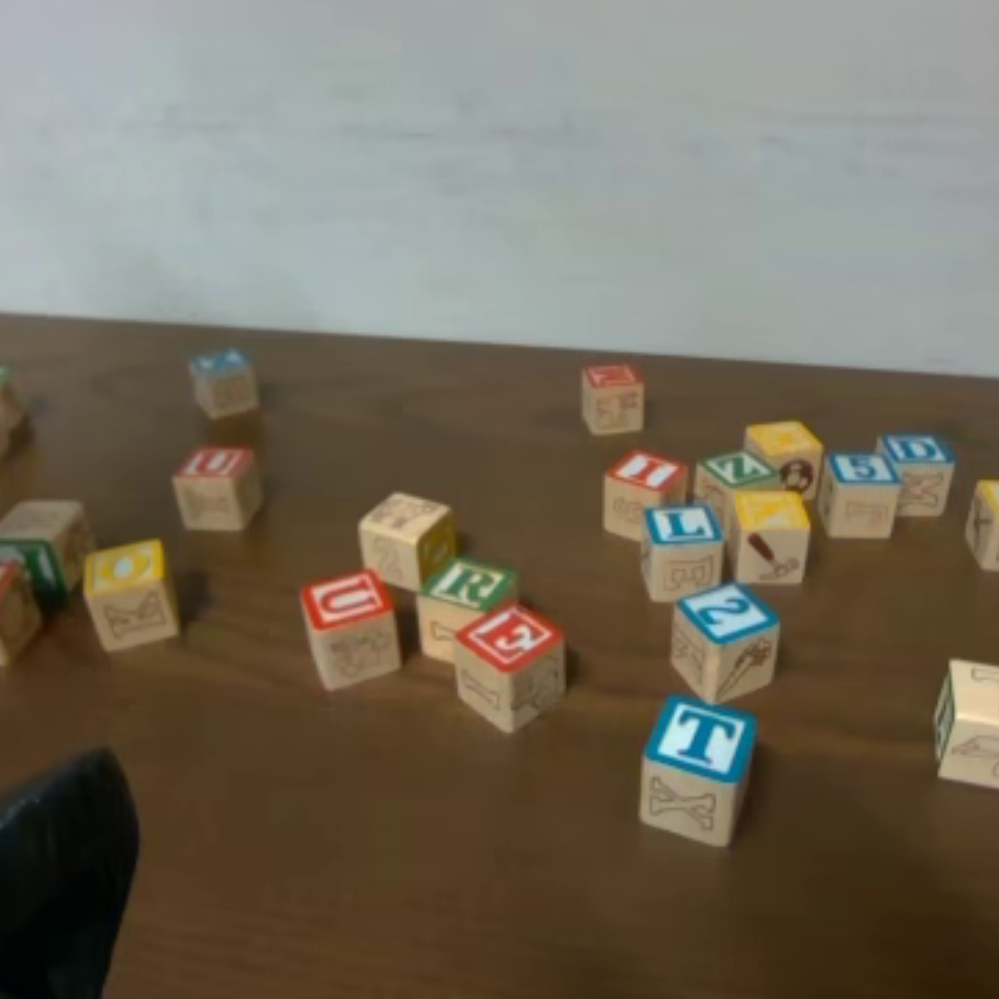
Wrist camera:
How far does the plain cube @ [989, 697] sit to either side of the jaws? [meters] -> 0.138 m right, more or less.
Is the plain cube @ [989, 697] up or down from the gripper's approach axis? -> Go down.
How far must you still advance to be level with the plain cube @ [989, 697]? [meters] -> That'd be 0.173 m.
